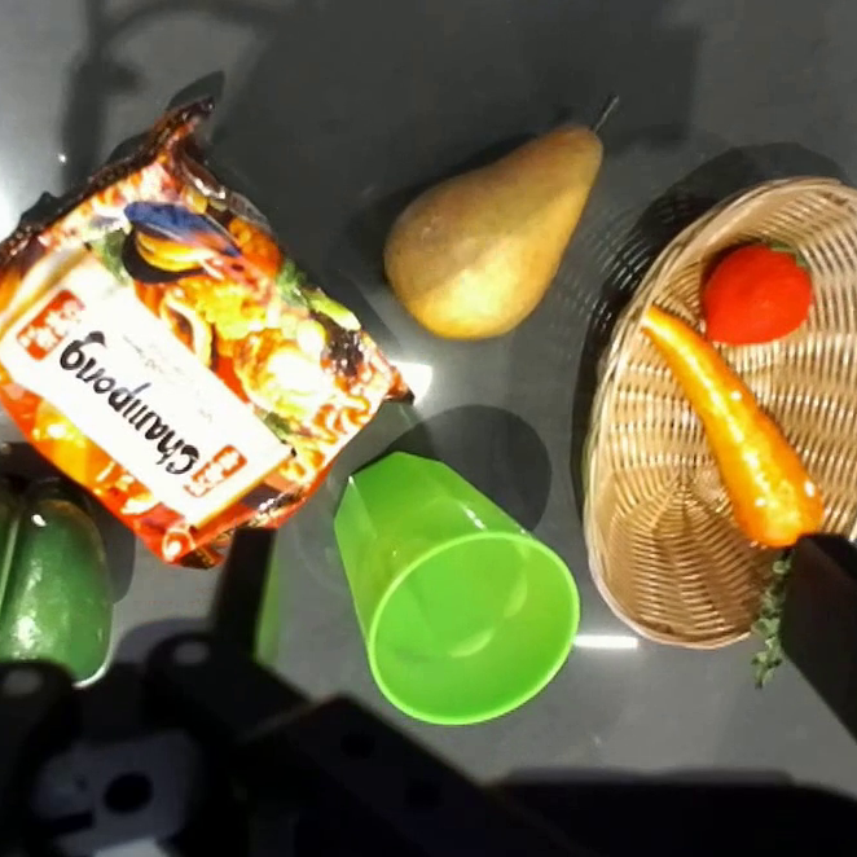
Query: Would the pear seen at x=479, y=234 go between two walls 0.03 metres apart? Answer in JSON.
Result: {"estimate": false}
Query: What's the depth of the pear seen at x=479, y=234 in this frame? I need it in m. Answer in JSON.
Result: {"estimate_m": 0.362}
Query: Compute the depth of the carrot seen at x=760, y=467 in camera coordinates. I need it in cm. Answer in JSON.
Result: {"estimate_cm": 44.8}
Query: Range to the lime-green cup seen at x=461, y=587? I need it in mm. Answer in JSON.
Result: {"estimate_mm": 425}
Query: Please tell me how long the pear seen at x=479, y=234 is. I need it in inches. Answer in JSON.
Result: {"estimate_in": 3.4}
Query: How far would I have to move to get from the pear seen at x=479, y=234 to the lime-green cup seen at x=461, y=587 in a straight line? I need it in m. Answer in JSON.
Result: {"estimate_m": 0.156}
